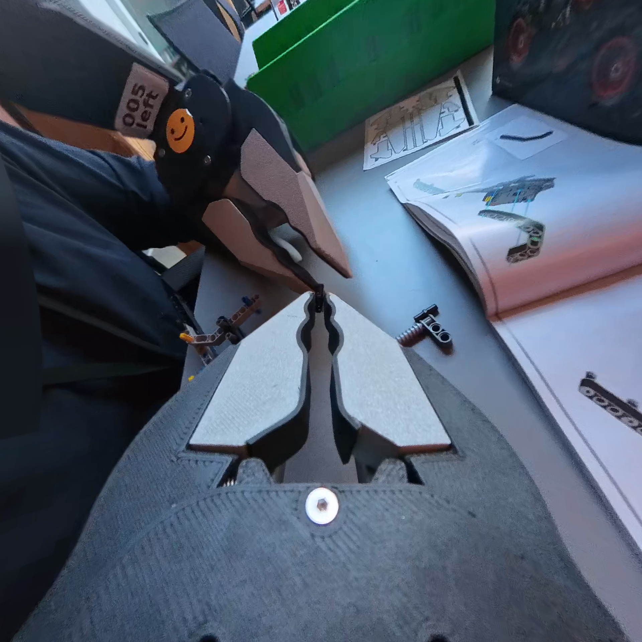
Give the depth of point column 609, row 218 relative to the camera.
13.0 cm
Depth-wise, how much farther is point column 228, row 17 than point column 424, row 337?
298.8 cm
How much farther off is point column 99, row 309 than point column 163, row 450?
19.7 cm
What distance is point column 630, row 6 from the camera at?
14.1 cm
